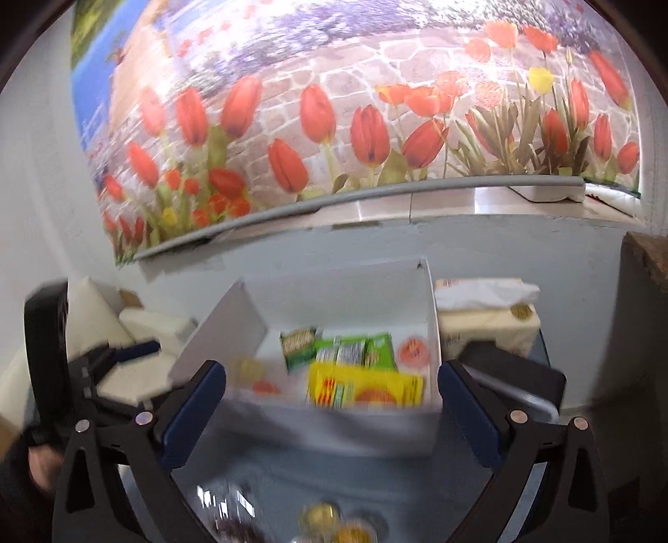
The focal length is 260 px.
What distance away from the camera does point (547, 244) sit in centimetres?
32.0

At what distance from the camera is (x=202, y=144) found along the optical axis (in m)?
0.387

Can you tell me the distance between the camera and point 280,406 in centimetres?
18.9

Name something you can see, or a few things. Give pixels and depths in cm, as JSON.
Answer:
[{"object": "tissue box", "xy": [484, 326], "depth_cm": 24.4}, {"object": "orange jelly cup", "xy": [413, 353], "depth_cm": 29.2}, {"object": "white box", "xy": [326, 435], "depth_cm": 21.2}, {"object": "yellow sunflower-seed bag", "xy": [368, 389], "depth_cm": 26.0}]

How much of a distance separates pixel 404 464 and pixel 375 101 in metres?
0.461

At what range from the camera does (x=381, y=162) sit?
357 mm

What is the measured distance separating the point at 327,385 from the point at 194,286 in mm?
617

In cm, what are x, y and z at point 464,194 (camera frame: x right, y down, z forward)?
(26.6, -18.5, 43.2)

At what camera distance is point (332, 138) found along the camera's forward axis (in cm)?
34.6

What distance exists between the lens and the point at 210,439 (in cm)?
28.8

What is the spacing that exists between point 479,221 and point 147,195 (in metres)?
0.716

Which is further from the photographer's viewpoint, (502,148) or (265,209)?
(265,209)

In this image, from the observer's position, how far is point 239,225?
1.548 feet

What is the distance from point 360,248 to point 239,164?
0.270m

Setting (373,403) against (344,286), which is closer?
(373,403)

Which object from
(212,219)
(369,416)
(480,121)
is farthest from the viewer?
(212,219)

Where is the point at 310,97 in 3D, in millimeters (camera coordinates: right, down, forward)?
(-29, -287, 308)

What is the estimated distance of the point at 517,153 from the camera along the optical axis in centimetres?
28.2
